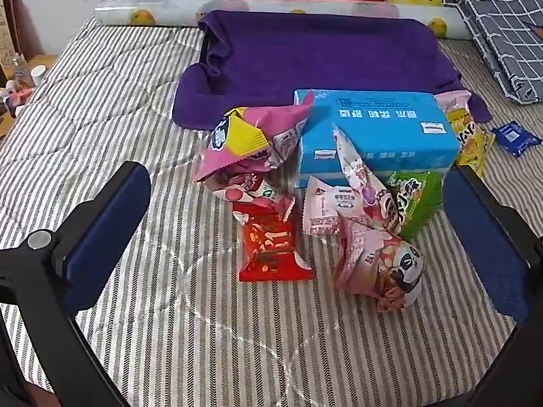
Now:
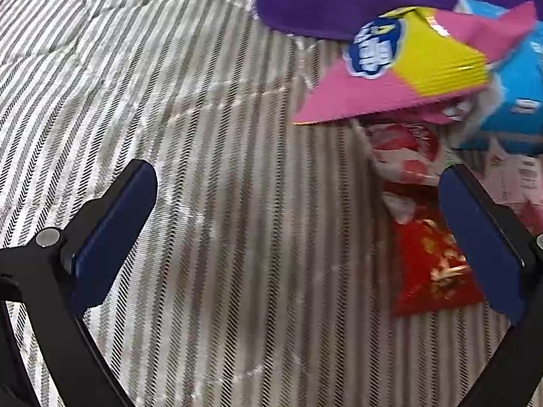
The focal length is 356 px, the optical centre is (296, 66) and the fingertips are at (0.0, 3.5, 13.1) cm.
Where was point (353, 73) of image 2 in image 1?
[213, 149]
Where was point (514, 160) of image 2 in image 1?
[333, 190]
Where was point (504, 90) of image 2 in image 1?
[303, 146]
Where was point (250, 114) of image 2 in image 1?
[168, 178]
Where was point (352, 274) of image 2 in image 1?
[219, 258]
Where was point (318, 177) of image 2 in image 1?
[202, 208]
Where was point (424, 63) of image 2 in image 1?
[239, 139]
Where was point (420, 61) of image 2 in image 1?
[237, 138]
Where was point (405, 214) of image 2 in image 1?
[242, 222]
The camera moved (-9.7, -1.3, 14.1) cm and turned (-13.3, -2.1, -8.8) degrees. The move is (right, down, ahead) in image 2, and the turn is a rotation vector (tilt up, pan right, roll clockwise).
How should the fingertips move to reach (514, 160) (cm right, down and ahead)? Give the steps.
Same point in image 1: (333, 190)
Lens distortion: too large to triangulate
Depth by eye ≈ 17.5 cm
Right of the camera ≈ 12.8 cm
Down from the camera ≈ 5.6 cm
Offset = (right, down, depth) - fingertips = (12.8, 5.6, 17.5) - (0.0, 3.5, 13.1) = (12.8, 2.1, 4.4) cm
Is that point where the fingertips would close? no
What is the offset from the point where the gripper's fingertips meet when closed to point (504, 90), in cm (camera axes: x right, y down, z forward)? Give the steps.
Same point in image 1: (303, 146)
Lens distortion: too large to triangulate
Depth by eye ≈ 16.3 cm
Right of the camera ≈ 10.8 cm
Down from the camera ≈ 1.3 cm
Offset = (right, down, depth) - fingertips = (10.8, 1.3, 16.3) - (0.0, 3.5, 13.1) = (10.8, -2.2, 3.2) cm
Is that point where the fingertips would close? no
